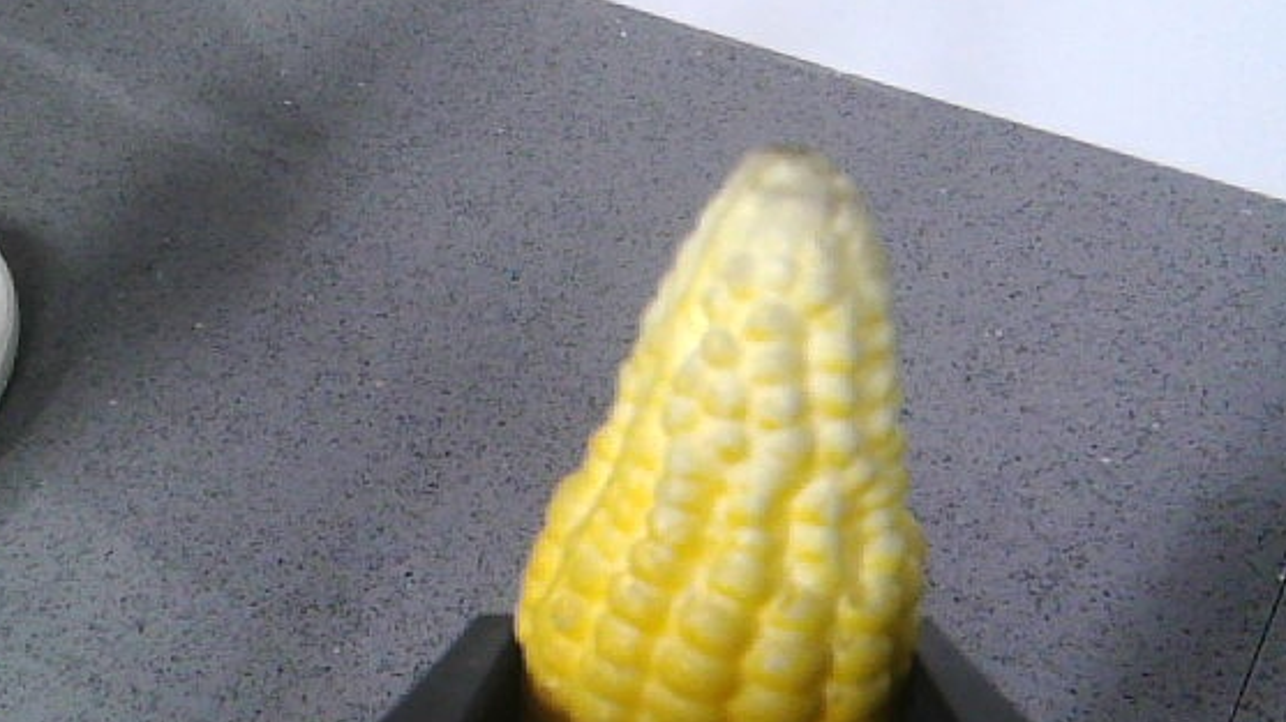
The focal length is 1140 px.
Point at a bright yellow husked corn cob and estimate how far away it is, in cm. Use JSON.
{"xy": [721, 596], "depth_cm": 9.8}
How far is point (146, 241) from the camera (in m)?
0.607
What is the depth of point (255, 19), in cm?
68.5
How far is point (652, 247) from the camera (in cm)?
55.2
